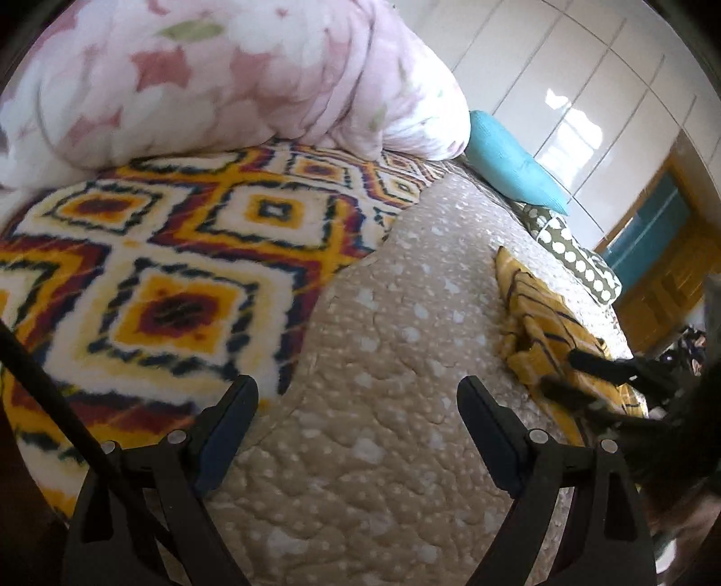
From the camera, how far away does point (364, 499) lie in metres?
0.095

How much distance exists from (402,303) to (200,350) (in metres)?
0.137

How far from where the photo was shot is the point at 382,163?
435 mm

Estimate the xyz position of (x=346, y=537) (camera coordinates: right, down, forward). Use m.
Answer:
(-0.005, 0.092, 0.080)

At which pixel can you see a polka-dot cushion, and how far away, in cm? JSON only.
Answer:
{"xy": [581, 257], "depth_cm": 60.3}

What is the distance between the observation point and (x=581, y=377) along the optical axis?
0.154 meters

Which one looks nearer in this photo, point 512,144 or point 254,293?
point 254,293

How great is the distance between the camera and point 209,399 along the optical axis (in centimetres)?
10.3

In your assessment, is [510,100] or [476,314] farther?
[510,100]

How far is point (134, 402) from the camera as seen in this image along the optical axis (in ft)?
0.263

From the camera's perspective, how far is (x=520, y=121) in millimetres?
1412

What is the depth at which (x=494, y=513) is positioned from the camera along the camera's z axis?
0.373 feet

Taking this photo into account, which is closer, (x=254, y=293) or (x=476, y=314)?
(x=254, y=293)

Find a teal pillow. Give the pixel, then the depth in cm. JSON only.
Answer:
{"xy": [509, 162], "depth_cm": 59.5}

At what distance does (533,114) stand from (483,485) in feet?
7.288

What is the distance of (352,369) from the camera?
0.463ft

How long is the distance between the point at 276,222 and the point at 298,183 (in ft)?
0.185

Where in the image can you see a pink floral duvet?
(225, 77)

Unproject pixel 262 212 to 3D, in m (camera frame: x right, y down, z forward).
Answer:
(-0.077, -0.072, 0.203)

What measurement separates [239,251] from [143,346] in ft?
0.300
